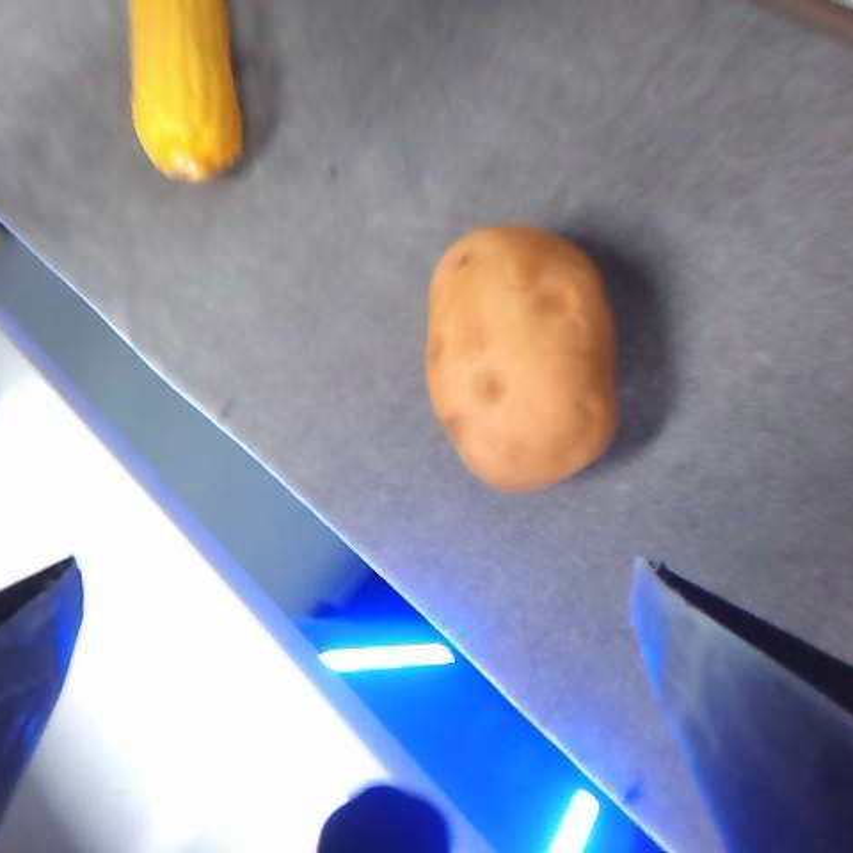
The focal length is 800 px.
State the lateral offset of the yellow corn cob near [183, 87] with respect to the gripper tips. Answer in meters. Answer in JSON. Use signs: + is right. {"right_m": -0.084}
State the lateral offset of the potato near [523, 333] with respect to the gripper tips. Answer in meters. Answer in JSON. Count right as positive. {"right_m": 0.046}
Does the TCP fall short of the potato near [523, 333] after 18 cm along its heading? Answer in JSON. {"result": false}
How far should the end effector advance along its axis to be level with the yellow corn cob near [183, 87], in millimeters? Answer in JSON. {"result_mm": 280}
